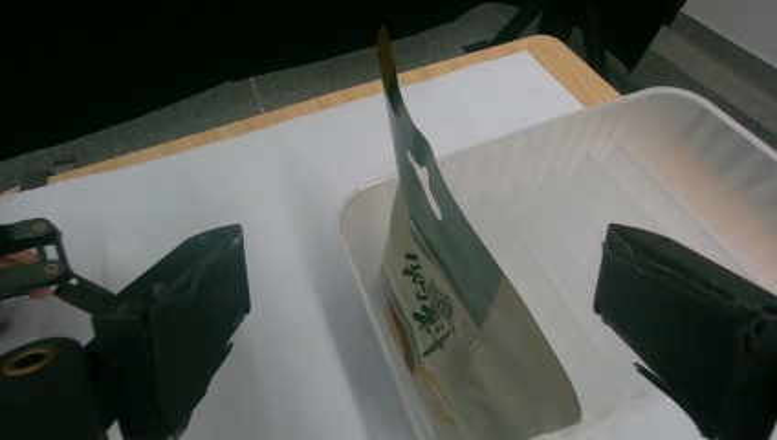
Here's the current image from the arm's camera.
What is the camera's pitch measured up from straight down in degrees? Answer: roughly 33 deg
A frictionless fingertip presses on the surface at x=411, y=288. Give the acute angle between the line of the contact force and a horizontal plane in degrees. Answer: roughly 34 deg
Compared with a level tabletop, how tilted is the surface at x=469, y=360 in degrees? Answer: roughly 81 deg
